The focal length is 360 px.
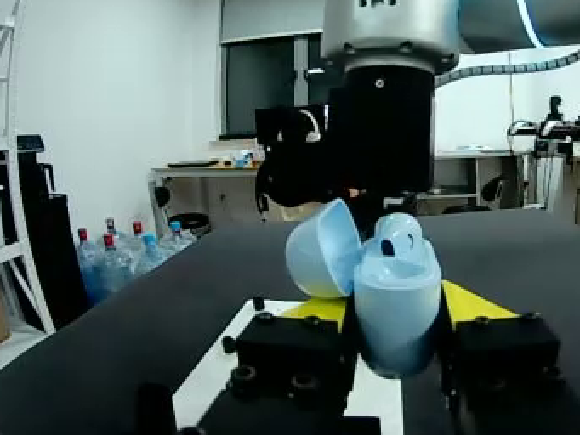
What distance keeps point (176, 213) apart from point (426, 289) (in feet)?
10.413

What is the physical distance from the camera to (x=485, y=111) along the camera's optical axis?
241.2 centimetres

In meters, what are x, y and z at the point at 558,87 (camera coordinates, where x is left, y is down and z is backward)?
(-2.131, -1.006, -2.141)

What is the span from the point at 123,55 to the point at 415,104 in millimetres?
2625

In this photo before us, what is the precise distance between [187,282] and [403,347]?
0.405 metres

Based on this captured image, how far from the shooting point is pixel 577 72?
204.3 centimetres

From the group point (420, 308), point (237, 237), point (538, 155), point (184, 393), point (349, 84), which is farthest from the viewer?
point (538, 155)

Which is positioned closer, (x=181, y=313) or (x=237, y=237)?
(x=181, y=313)

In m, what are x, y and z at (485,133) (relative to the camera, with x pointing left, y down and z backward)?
(-1.516, -0.638, -2.440)

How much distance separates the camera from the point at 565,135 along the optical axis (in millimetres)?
1334

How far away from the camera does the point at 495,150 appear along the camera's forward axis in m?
1.956

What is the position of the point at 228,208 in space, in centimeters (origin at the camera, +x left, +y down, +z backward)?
(51.7, -6.5, -299.3)

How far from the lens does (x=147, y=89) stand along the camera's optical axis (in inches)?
99.85

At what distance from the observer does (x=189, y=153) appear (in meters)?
3.184

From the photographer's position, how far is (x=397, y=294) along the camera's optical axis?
0.094 metres

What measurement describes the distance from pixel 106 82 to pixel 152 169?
765 millimetres

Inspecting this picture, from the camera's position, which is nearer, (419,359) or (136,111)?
(419,359)

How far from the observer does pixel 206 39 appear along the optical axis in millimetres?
3013

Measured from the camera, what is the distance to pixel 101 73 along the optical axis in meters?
2.046

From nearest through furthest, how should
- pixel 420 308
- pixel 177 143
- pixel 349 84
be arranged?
pixel 420 308
pixel 349 84
pixel 177 143

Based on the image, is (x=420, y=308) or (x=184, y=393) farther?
(x=184, y=393)

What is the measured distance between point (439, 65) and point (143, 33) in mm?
2826

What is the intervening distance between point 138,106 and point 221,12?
4.192 feet
